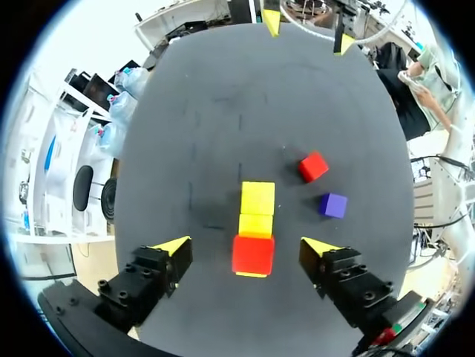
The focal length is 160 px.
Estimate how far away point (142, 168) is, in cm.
27.6
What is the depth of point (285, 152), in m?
0.24
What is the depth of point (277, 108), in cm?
25.8
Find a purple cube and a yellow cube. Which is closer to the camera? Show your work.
Purple cube: pixel (332, 206), depth: about 18.9 cm
Yellow cube: pixel (256, 226), depth: about 14.2 cm
Compare the depths: 14.2 < 18.9
Closer: yellow cube
